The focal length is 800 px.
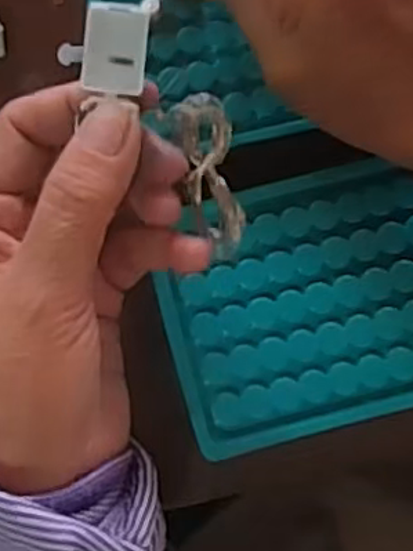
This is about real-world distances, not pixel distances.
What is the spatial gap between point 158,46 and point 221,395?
0.14 m

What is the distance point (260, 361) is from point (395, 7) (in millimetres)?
144

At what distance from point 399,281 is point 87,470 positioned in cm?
14.5

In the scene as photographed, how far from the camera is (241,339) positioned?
12.79 inches

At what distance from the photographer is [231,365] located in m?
0.32

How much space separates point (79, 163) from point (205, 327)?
0.11m

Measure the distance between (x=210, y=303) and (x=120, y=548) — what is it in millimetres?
108

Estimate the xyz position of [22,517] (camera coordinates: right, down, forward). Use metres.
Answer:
(-0.051, 0.067, 0.229)

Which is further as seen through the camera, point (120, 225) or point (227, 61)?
point (227, 61)

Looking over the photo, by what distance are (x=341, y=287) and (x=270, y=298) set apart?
0.03 meters

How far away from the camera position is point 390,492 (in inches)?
16.19

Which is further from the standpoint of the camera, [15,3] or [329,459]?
[329,459]

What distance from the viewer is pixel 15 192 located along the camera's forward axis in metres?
0.26

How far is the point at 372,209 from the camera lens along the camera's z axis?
1.081 feet

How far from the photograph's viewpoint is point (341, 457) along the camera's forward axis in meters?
0.46

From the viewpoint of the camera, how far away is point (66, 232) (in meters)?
0.23

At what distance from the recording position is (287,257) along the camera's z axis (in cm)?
32.7

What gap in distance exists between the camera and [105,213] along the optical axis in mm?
239

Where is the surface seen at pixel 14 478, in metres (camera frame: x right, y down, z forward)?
(-0.056, 0.058, 0.237)

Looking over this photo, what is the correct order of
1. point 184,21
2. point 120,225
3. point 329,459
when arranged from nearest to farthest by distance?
point 120,225 → point 184,21 → point 329,459

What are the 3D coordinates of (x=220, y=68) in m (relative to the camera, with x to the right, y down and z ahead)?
(0.006, -0.084, 0.320)

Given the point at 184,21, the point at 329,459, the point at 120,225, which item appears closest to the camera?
the point at 120,225
